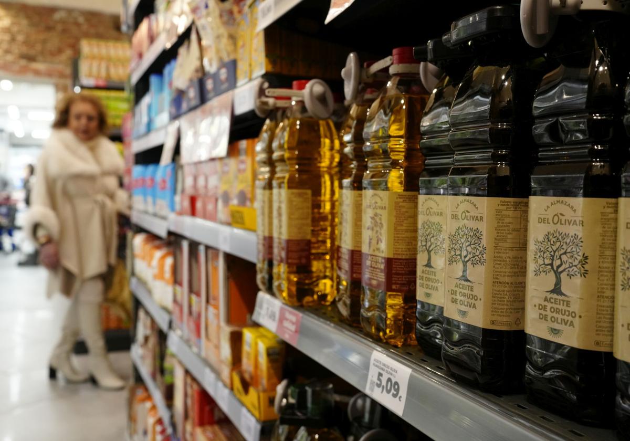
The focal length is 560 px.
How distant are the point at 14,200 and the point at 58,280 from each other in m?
9.63

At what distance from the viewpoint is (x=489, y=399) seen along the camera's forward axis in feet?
1.91

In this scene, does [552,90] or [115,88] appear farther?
[115,88]

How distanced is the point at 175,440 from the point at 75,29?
7.64 metres

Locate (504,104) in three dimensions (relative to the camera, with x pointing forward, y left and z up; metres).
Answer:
(0.58, -0.19, 0.12)

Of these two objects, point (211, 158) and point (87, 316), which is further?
point (87, 316)

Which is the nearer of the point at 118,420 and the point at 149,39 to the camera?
the point at 149,39

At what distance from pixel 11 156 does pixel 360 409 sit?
80.1 feet

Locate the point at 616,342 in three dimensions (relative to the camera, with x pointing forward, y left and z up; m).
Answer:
(0.48, -0.25, -0.10)

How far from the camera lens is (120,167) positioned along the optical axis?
4211 millimetres

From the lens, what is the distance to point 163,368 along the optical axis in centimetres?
261

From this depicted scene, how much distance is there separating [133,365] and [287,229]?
2.71 metres

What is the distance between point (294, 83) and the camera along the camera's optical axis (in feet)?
3.74

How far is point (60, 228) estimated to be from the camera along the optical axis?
393cm

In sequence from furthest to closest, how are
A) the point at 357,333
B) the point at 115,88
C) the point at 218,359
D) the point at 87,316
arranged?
the point at 115,88 → the point at 87,316 → the point at 218,359 → the point at 357,333

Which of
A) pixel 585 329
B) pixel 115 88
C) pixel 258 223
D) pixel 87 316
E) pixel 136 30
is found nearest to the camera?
pixel 585 329

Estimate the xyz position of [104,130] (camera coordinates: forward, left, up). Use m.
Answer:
(4.29, 1.61, 0.68)

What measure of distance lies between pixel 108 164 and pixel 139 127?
0.96 m

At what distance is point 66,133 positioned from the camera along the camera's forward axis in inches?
156

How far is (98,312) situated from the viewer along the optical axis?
4.11 meters

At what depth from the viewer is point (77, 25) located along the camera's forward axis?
8.19 metres

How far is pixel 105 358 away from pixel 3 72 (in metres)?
5.66

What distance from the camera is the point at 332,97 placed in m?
1.08
